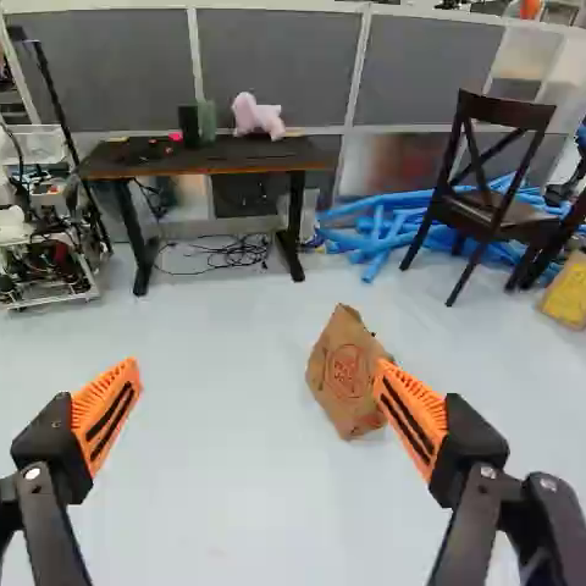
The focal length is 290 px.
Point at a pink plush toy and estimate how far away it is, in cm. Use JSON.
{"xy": [258, 112], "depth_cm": 152.0}
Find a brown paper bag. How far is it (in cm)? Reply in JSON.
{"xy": [344, 372], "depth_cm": 101.2}
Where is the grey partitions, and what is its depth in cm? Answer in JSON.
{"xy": [277, 62], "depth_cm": 152.0}
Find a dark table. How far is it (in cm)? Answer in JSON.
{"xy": [211, 160], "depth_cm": 128.0}
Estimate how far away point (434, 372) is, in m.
1.22
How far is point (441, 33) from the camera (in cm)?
152.3
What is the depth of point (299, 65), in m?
1.53
